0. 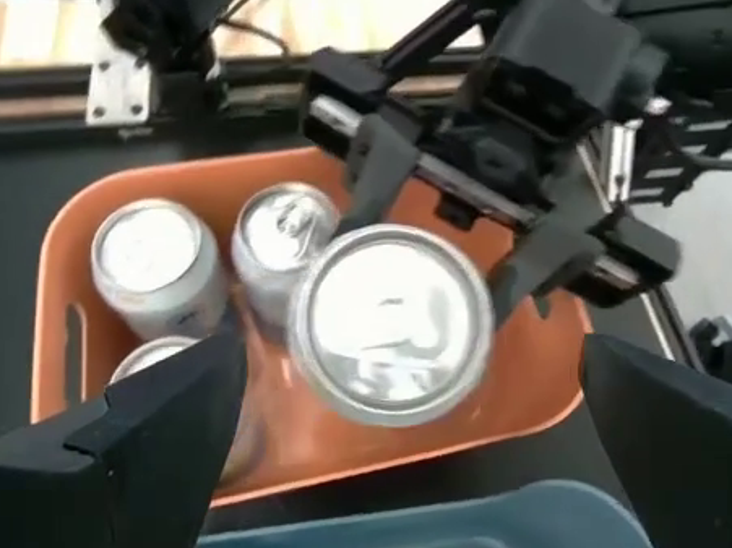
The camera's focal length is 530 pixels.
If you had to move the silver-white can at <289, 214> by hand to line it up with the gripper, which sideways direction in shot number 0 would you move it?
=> right
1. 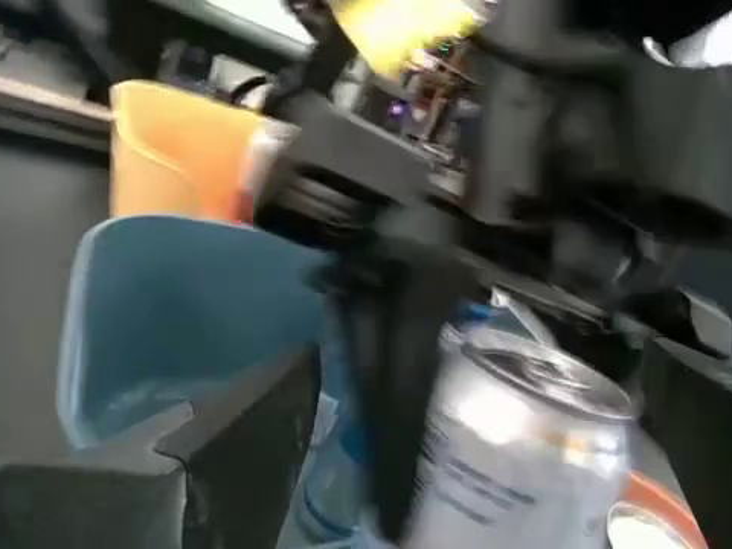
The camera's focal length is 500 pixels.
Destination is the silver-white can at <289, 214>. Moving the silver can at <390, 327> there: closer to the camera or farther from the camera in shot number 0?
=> farther
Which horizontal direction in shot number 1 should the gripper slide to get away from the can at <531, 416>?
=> left
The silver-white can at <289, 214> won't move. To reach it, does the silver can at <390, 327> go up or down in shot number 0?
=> up
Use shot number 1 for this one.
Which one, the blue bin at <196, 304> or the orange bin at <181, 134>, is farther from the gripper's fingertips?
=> orange bin
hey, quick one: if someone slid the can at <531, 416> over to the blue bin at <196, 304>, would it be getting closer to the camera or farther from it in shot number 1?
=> farther
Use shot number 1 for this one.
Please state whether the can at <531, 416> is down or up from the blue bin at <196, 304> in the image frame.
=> down
